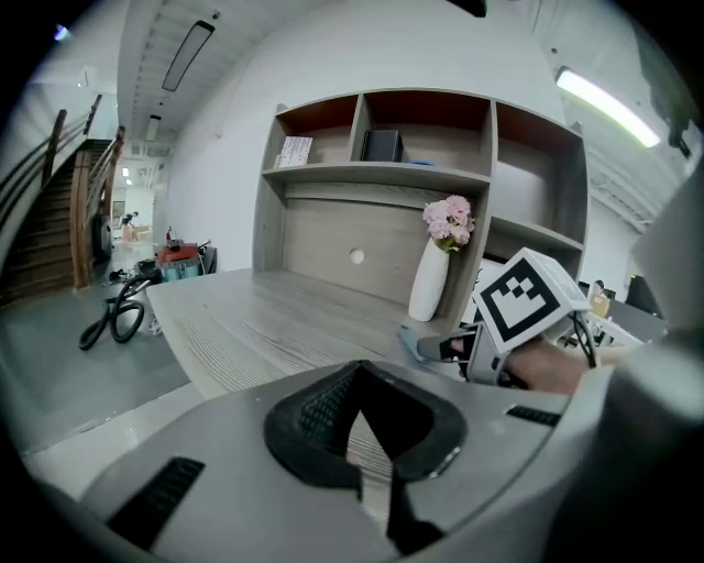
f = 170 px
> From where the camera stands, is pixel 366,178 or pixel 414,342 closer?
pixel 414,342
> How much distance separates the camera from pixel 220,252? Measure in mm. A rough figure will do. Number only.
976
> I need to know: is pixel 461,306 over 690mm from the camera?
No
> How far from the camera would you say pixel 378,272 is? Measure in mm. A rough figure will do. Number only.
500
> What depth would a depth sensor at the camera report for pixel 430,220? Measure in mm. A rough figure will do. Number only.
351
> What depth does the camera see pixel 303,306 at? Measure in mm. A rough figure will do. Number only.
369
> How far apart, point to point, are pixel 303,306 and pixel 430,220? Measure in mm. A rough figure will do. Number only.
357
